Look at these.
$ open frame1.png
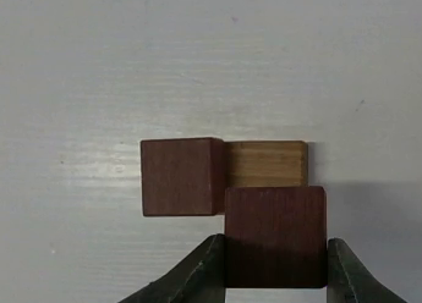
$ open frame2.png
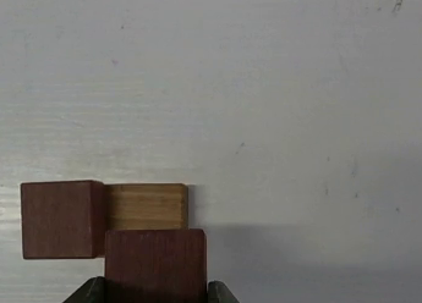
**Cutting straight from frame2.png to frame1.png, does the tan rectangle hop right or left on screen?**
right

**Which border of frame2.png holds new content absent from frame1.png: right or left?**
right

